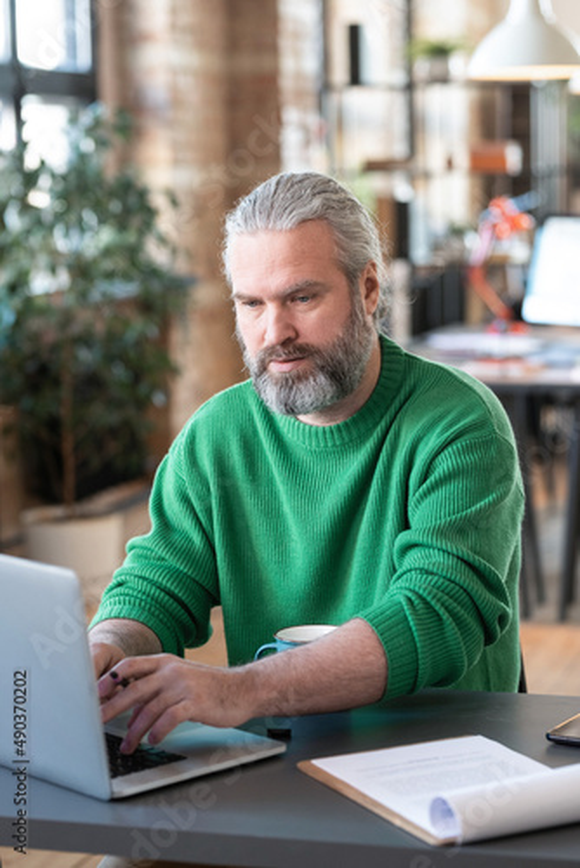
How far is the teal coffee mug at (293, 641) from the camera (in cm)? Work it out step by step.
Opposite edges: (256, 650), (336, 626)
Actual size ≈ 8.8 cm
Size in pixels = √((336 - 256)² + (650 - 626)²) = 84 px
Focal length ≈ 2180 px
Depth = focal length × actual size / size in pixels = 2180 × 8.8 / 84 = 228.4 cm
